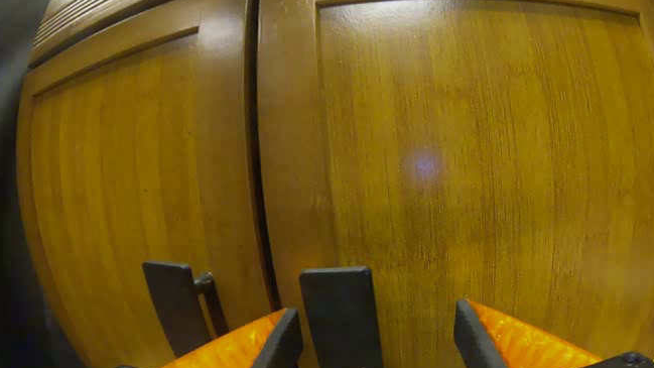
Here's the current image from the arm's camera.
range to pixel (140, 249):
21.1 cm
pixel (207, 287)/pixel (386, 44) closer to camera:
pixel (386, 44)
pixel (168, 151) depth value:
19.9 cm
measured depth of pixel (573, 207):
14.9 cm
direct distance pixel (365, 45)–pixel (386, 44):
1.2 cm
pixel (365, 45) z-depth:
16.4 cm
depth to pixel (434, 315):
17.2 cm
